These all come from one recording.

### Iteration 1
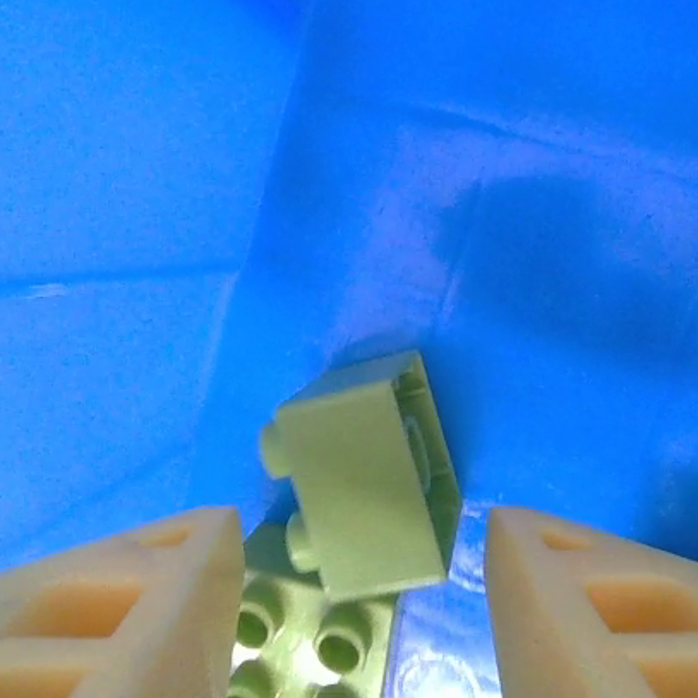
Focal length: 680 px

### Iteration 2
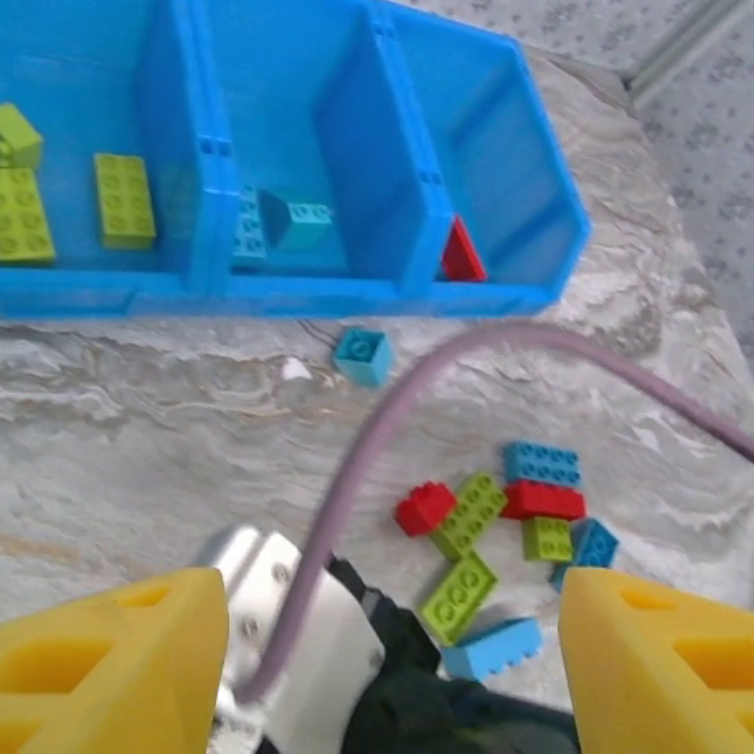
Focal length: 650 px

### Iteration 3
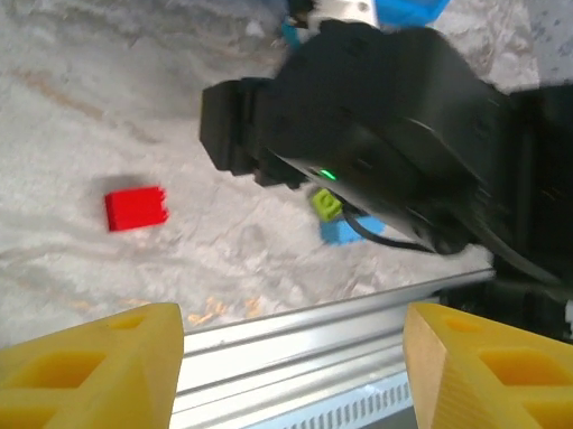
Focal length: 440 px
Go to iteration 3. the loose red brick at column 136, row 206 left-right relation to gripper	Left
